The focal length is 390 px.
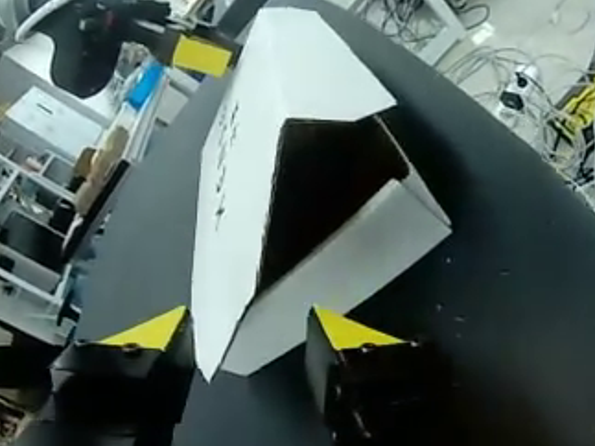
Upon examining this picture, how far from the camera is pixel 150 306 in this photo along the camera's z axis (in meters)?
0.40

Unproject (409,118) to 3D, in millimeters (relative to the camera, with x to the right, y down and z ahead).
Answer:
(67, -59, 214)

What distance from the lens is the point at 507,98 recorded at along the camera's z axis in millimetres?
1016

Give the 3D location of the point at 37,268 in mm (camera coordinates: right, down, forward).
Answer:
(-2029, 421, 2572)

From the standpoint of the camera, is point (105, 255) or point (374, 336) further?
point (105, 255)

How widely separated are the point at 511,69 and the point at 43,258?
3314 millimetres

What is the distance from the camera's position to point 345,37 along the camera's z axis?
32.6 centimetres

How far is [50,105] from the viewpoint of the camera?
3.71 meters

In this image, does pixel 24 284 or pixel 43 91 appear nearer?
pixel 24 284

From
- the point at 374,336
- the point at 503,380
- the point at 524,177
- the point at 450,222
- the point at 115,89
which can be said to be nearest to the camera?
the point at 374,336

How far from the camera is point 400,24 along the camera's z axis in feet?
5.33

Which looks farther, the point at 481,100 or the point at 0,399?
the point at 0,399

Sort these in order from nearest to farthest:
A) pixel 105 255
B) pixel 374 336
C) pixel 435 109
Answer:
pixel 374 336 → pixel 435 109 → pixel 105 255

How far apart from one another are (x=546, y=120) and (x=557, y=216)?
1008mm

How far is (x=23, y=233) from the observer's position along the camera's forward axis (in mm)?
2664

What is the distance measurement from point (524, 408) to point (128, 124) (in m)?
1.94

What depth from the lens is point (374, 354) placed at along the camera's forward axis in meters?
0.08

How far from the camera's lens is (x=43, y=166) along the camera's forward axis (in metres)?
3.24

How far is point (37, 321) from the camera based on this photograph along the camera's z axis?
274.4 cm

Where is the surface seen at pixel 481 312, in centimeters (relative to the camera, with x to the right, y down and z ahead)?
(7.1, 3.6, 13.6)

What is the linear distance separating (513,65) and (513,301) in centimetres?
126.2

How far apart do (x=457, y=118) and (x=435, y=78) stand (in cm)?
4.1

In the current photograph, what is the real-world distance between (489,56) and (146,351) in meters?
1.45
